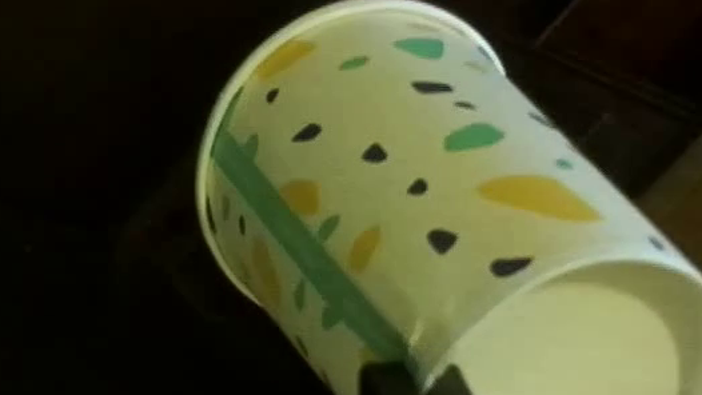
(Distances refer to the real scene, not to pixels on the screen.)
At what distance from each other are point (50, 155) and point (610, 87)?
0.271 metres

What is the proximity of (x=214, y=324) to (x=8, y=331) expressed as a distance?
14.2 cm

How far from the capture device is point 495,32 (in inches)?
17.63

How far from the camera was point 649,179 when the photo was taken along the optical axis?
332 millimetres

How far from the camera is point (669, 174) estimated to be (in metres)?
0.325

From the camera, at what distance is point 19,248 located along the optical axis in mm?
435

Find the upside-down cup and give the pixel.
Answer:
(410, 160)

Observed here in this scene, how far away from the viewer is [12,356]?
1.075 feet

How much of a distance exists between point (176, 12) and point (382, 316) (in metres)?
0.350

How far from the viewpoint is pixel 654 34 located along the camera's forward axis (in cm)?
44.6

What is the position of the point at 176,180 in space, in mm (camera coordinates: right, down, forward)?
(-93, -9, 520)

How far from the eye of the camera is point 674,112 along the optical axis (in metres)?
0.352

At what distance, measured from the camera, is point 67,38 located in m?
0.472

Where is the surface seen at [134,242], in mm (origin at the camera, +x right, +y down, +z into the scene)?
(-116, 24, 516)

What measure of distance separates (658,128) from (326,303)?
8.14 inches
